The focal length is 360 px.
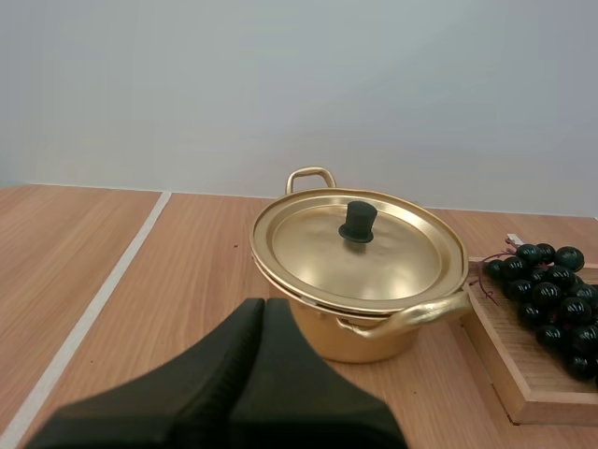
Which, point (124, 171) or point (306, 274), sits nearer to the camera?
point (306, 274)

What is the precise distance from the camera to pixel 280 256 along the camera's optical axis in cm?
27.2

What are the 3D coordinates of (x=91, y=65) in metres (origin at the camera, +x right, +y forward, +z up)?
(-0.239, 0.401, 0.175)

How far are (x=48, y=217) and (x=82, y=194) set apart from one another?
60mm

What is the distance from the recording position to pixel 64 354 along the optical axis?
0.263m

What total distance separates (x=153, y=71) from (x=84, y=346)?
29.7 centimetres

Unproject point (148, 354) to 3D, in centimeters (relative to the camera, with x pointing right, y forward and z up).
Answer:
(-11.7, 26.9, -9.9)

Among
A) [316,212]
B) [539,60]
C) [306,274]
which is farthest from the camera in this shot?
[539,60]

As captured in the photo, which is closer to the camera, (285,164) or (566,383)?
(566,383)

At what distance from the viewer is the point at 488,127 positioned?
1.475ft

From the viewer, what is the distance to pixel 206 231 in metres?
0.416

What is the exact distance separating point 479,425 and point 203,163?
15.68 inches

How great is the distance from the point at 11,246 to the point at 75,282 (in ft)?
0.331

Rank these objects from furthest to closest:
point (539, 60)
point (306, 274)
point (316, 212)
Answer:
point (539, 60) → point (316, 212) → point (306, 274)

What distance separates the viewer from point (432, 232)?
0.312 m

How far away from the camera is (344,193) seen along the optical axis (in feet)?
1.176

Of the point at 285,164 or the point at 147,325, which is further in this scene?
the point at 285,164

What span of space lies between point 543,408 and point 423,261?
4.75 inches

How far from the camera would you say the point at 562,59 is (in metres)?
0.409

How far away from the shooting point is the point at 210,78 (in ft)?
1.352

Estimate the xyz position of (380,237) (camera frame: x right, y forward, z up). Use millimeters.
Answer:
(61, 293, -12)

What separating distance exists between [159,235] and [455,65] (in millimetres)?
386

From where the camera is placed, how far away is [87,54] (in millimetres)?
396
